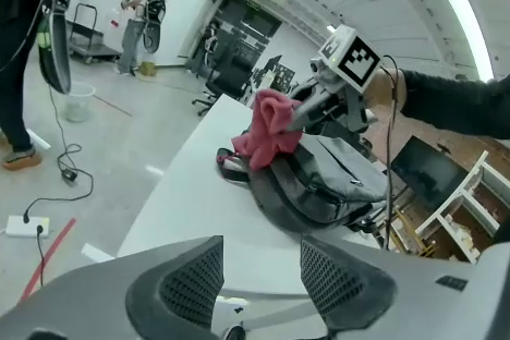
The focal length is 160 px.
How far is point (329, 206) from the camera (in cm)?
26.1
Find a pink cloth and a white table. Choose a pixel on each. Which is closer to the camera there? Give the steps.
Pink cloth: at (267, 129), depth: about 27.5 cm
White table: at (178, 206), depth: about 19.4 cm
Compare the depths: 19.4 < 27.5
Closer: white table
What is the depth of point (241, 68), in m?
2.68
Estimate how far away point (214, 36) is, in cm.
384.1
